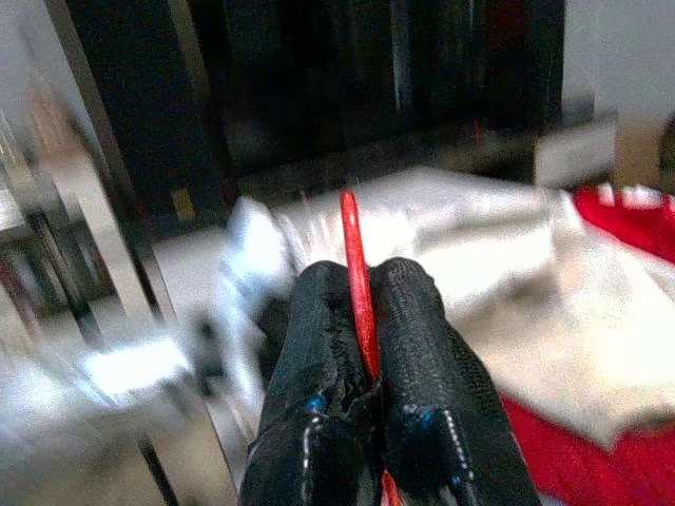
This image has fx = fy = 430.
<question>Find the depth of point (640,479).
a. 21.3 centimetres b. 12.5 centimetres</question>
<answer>a.</answer>
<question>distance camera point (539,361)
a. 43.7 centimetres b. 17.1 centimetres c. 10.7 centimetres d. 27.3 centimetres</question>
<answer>d.</answer>
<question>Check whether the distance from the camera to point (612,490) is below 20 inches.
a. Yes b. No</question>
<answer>a.</answer>
